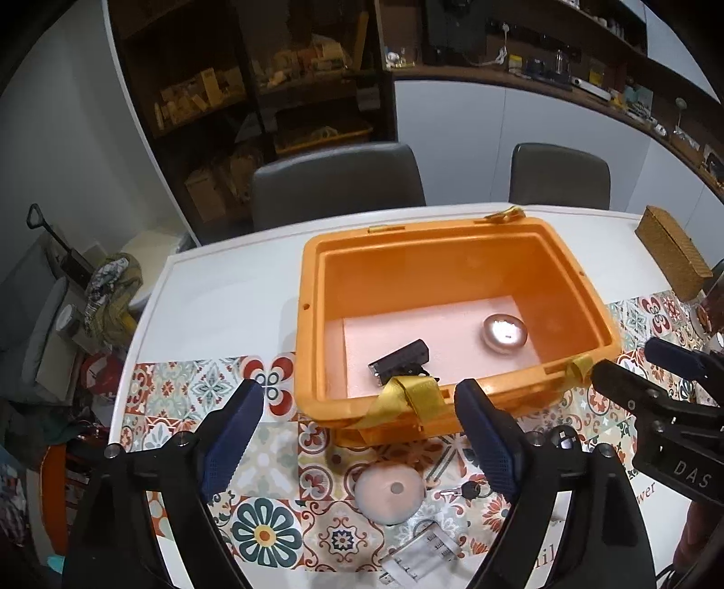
Depth estimate for the spot at (422, 522), please.
23 centimeters
Estimate how far from the lens the orange plastic bin located at (312, 290) is.
25 centimeters
how far is the spot at (317, 513) from the pale pink round disc located at (390, 493) in real life
9 centimeters
